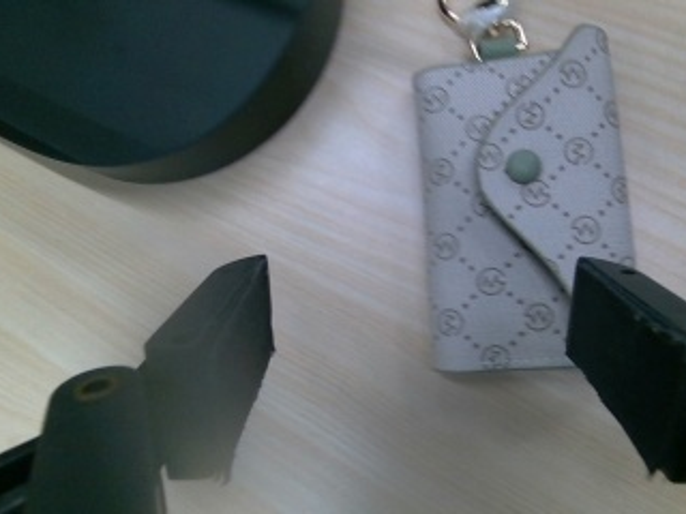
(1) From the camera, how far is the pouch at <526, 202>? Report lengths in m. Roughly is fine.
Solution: 0.14 meters
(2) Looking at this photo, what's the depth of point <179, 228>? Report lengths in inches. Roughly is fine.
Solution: 7 inches
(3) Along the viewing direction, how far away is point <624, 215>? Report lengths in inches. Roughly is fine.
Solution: 5 inches
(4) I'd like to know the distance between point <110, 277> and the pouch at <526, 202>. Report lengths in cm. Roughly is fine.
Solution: 16 centimeters
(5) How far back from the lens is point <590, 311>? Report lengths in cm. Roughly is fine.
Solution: 8 centimeters
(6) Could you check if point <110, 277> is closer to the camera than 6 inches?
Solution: no
